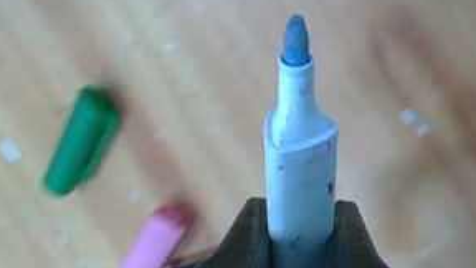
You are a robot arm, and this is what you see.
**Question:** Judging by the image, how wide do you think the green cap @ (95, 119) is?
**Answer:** Around 1.5 centimetres across.

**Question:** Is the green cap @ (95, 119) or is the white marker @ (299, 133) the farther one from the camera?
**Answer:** The green cap, I'd say.

